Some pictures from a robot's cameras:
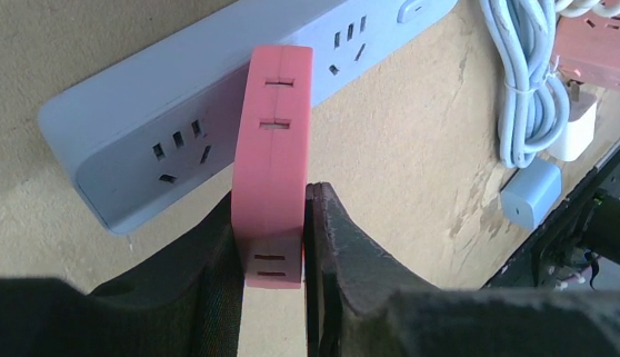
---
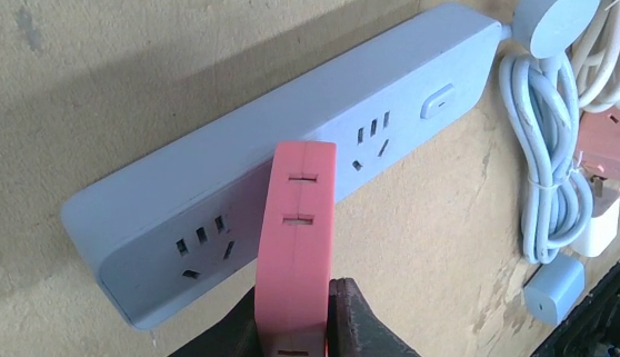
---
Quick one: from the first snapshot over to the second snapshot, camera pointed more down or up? up
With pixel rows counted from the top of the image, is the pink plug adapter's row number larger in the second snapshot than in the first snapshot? yes
